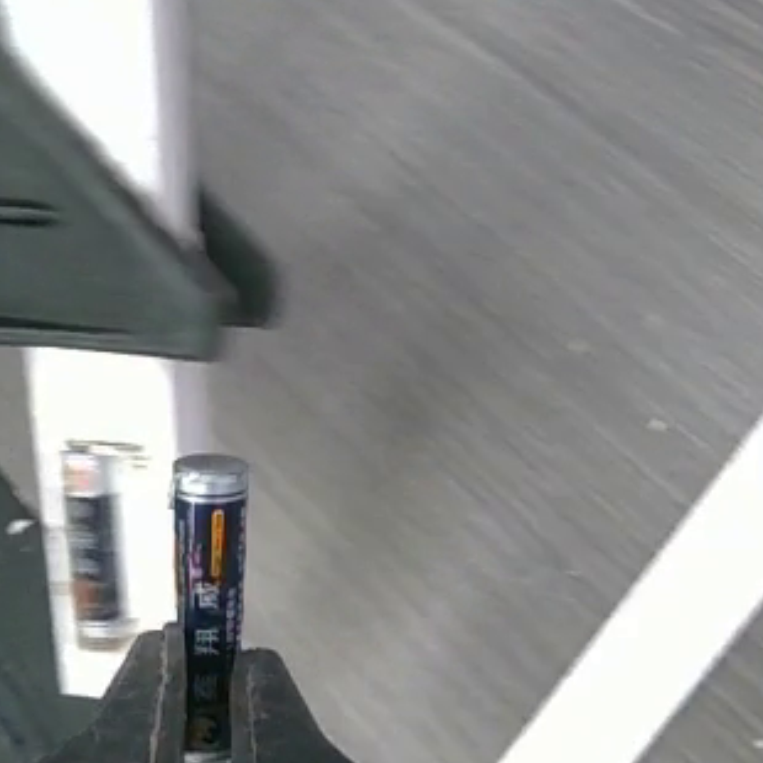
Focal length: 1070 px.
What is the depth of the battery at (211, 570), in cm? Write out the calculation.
Real size: about 3.8 cm
Opposite edges: (211, 456), (211, 756)
Apparent size = 756 - 456 = 300 px
Depth = focal length * real size / apparent size = 1070 * 3.8 / 300 = 13.6 cm
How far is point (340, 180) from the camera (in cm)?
36.5
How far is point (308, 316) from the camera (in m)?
0.36
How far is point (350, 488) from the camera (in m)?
0.35
